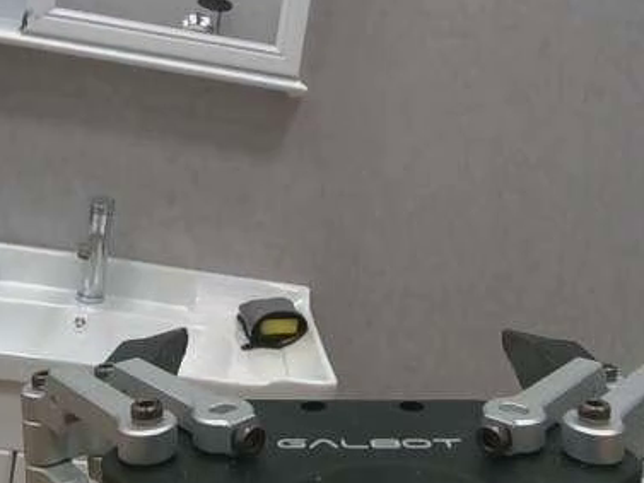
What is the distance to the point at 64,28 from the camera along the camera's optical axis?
43.71 inches

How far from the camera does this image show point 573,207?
1372mm

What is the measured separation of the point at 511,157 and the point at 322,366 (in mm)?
641

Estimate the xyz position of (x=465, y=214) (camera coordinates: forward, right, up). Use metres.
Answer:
(1.353, 0.289, 0.057)

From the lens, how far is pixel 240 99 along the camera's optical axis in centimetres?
127.2

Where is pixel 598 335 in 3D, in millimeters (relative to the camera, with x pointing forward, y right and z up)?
(1420, 579, -195)

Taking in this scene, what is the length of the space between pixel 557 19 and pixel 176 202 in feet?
2.75

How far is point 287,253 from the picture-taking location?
1331 mm

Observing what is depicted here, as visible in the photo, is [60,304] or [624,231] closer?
[60,304]

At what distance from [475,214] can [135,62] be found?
2.360 feet

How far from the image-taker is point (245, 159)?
4.236 ft

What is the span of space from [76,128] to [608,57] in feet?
3.50

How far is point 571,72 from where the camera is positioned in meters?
1.33

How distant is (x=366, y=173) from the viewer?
132.0 centimetres

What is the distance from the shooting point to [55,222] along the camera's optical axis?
127.4 centimetres

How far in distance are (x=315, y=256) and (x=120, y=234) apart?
1.255 feet

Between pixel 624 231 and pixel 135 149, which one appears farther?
pixel 624 231

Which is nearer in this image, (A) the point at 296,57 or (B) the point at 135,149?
(A) the point at 296,57

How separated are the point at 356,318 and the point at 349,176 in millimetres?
288

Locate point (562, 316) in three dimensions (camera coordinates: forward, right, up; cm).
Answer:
(140.8, 50.0, -15.5)

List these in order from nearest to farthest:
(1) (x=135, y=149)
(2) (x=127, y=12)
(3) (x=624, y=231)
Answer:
(2) (x=127, y=12) < (1) (x=135, y=149) < (3) (x=624, y=231)

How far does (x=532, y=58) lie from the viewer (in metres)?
1.31

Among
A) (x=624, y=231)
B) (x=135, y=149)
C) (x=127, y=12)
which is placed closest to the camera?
(x=127, y=12)
